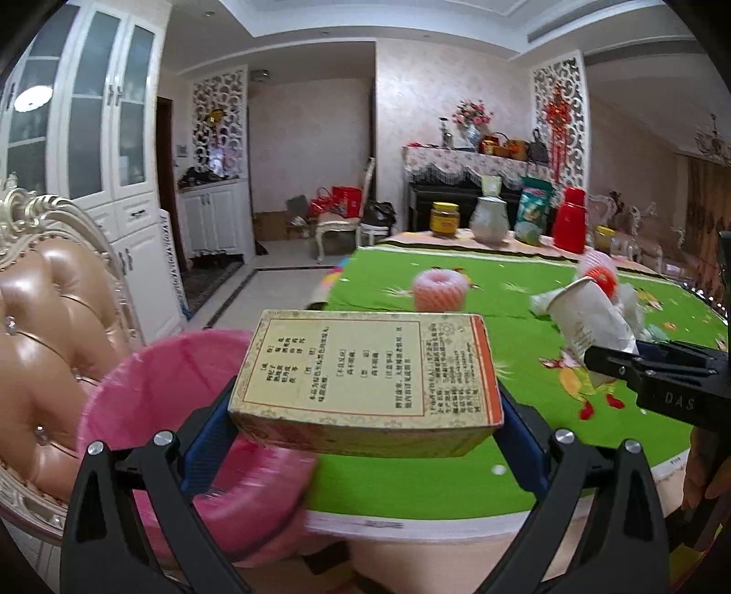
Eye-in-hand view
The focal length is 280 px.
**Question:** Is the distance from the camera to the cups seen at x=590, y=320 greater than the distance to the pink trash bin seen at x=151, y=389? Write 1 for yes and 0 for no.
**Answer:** 0

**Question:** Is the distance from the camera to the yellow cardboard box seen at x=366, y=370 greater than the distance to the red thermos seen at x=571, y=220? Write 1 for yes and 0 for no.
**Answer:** 0

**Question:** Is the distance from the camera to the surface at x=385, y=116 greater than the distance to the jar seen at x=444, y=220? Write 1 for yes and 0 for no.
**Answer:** 1

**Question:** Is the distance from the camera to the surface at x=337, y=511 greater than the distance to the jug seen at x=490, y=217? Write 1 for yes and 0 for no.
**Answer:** 0

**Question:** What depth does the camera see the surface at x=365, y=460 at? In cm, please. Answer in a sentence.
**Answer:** The surface at x=365, y=460 has a depth from the camera of 20.0cm.

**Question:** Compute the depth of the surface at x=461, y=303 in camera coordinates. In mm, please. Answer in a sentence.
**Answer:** The range from the camera to the surface at x=461, y=303 is 358mm.

